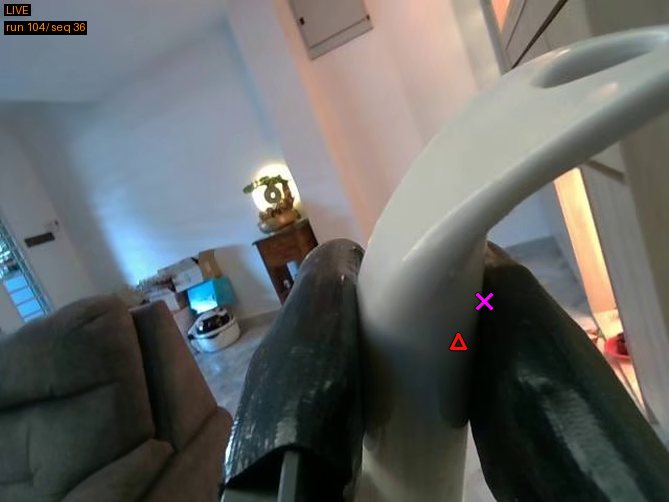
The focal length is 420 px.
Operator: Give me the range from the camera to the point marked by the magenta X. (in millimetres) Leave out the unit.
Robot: 67
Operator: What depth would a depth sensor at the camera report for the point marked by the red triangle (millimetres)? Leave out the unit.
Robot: 64
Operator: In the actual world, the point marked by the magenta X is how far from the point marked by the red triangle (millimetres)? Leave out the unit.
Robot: 8
